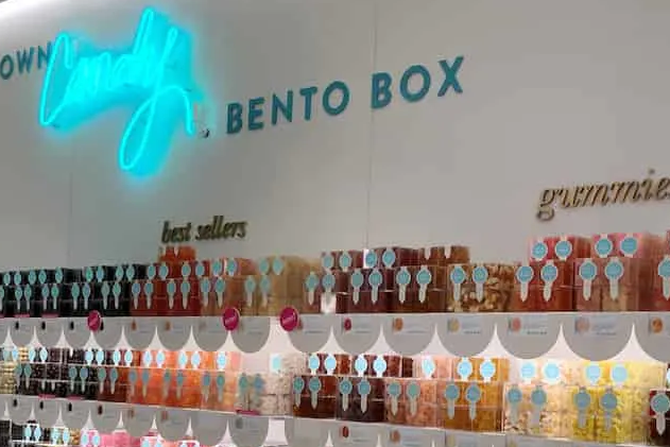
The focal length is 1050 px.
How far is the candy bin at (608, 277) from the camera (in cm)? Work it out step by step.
Edges: (574, 274), (650, 273)
Real span: about 17.7 cm
Span in pixels = sqrt((650 - 574)^2 + (274 - 273)^2) = 76 px
Distance = focal length * real span / span in pixels = 1050 * 17.7 / 76 = 244.5 cm
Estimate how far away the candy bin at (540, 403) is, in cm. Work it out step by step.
Edges: (536, 360), (536, 437)
Real span: about 18.6 cm
Span in pixels = 437 - 360 = 77 px
Distance = focal length * real span / span in pixels = 1050 * 18.6 / 77 = 253.6 cm
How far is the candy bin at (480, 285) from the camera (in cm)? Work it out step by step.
Edges: (448, 287), (514, 287)
Real span: about 16.6 cm
Span in pixels = 514 - 448 = 66 px
Distance = focal length * real span / span in pixels = 1050 * 16.6 / 66 = 264.1 cm
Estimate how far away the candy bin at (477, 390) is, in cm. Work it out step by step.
Edges: (473, 357), (473, 432)
Real span: about 19.2 cm
Span in pixels = 432 - 357 = 75 px
Distance = focal length * real span / span in pixels = 1050 * 19.2 / 75 = 268.8 cm
